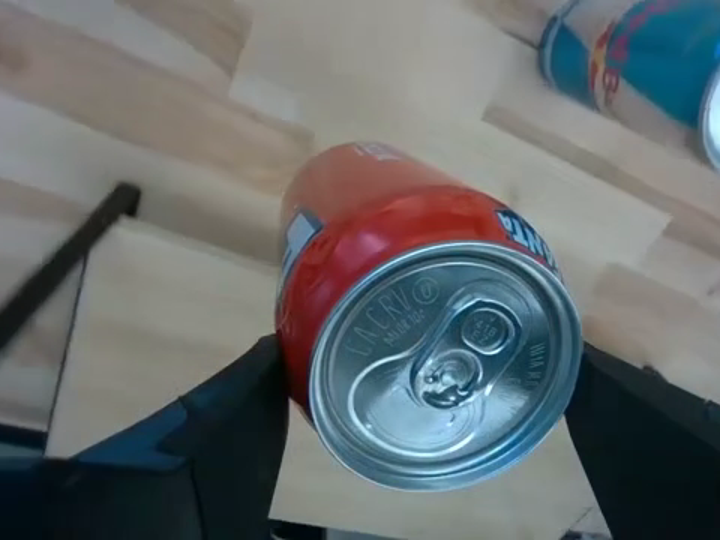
**I'm trying to figure out how much farther back the spot at (398,111) is than the spot at (305,408). Any idea? I need it in cm.**
About 18 cm further away.

**I'm trying to figure out how much farther back the spot at (41,449) is than the spot at (590,234). Any idea? I need it in cm.**
About 5 cm further away.

**I'm trying to figure out how much farther back the spot at (90,140) is than the spot at (474,326). Any idea? I need it in cm.**
About 17 cm further away.

**How far is the spot at (281,489) from where the picture was taken? I need it in cm.**
Approximately 34 cm.

**How far is the spot at (281,489) to the spot at (41,449)? I need it in cm.**
About 18 cm apart.

